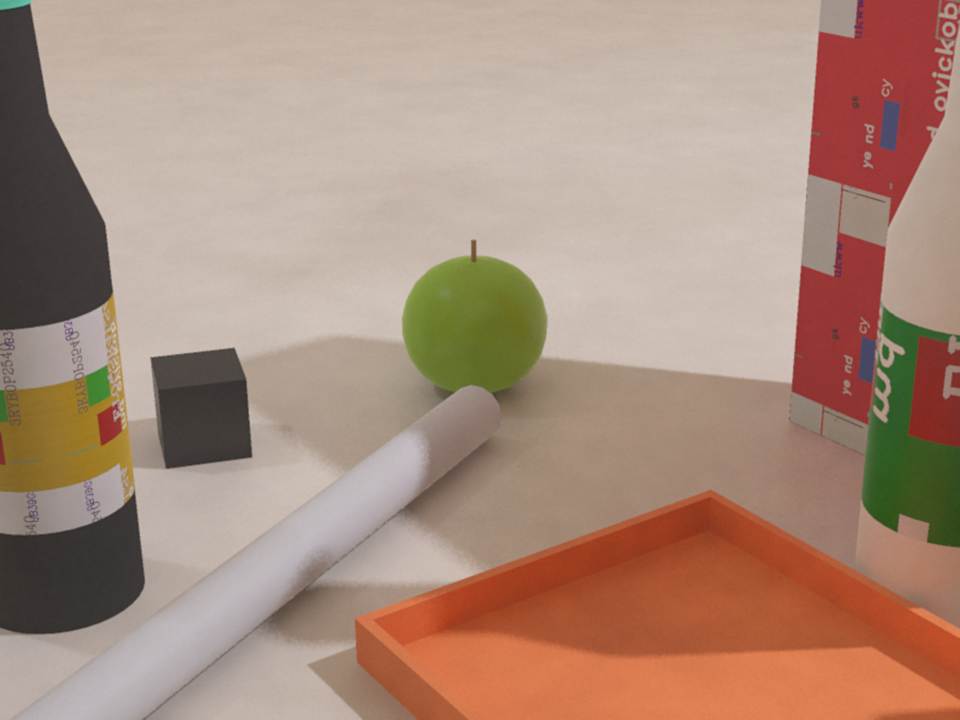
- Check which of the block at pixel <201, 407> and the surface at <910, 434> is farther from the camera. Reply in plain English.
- Between the surface at <910, 434> and the block at pixel <201, 407>, the one that lies farther from the camera is the block at pixel <201, 407>.
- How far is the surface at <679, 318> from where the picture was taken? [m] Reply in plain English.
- The surface at <679, 318> sits 0.808 m from the camera.
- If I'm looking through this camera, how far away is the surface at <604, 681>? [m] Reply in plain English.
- The depth of the surface at <604, 681> is 0.498 m.
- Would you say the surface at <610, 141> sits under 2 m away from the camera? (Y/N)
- Y
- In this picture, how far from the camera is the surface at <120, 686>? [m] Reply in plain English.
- The camera depth at the surface at <120, 686> is 0.466 m.
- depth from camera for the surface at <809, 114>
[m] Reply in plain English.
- The surface at <809, 114> lies at roughly 1.221 m from the camera.
